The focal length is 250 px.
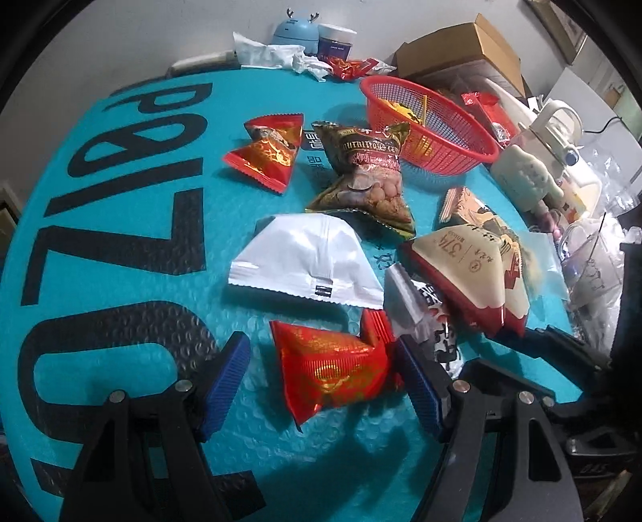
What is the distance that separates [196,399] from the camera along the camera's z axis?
0.07 meters

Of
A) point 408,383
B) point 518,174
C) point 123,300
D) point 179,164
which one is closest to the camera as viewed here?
point 408,383

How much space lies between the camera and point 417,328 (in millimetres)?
123

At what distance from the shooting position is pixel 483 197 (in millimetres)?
249

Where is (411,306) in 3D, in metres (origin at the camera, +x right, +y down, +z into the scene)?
(0.050, 0.019, 0.128)

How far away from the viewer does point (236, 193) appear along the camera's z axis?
0.17 m

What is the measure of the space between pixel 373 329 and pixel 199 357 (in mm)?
91

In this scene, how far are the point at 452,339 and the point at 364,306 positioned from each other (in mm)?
59

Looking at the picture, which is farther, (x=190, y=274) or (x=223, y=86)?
(x=223, y=86)

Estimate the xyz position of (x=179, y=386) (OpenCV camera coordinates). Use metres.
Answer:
(-0.051, 0.041, 0.071)

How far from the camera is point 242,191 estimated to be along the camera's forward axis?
0.17m

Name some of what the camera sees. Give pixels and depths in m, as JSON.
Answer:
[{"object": "red packet", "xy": [333, 372], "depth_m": 0.097}]

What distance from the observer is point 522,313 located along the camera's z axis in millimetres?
118

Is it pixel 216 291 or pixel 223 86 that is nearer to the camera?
pixel 216 291

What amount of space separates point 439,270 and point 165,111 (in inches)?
12.88

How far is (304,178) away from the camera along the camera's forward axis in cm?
19.0

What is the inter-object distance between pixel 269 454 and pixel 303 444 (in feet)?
0.06

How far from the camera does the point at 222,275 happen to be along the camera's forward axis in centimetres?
13.7
